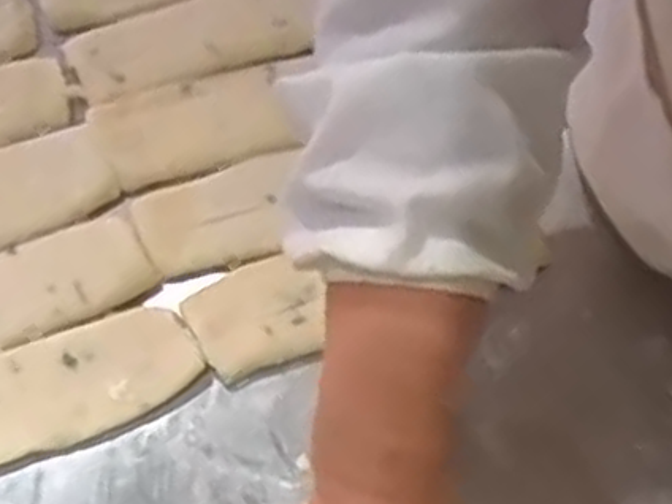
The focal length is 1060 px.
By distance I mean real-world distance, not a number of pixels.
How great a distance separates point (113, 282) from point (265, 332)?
8.3 centimetres

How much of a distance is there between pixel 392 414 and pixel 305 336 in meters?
0.182

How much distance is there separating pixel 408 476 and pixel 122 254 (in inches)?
9.86

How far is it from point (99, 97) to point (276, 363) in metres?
0.186

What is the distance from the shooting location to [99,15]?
621 millimetres

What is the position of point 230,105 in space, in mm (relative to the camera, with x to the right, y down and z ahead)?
(-59, -81, 597)

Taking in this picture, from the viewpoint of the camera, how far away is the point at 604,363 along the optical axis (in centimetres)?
53.3

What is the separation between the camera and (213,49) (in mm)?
613

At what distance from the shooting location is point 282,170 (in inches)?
22.70

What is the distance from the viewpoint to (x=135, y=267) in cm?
54.1

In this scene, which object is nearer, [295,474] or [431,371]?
[431,371]

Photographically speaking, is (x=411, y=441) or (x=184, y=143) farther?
(x=184, y=143)

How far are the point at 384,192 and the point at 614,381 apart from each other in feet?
0.769

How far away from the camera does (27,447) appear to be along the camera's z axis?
1.636 feet

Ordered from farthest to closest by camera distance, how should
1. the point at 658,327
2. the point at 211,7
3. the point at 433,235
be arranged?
the point at 211,7
the point at 658,327
the point at 433,235

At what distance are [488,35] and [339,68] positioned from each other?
0.159ft

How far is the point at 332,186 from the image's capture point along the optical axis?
35.7 centimetres

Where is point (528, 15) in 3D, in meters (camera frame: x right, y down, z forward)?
(0.062, -0.076, 0.352)

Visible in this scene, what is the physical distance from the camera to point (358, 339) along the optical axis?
1.156ft

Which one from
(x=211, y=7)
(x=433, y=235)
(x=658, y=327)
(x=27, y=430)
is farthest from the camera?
(x=211, y=7)

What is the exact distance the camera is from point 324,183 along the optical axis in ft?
1.173

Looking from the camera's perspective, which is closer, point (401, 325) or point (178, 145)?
point (401, 325)

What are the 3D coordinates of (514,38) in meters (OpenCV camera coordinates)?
(0.058, -0.068, 0.351)
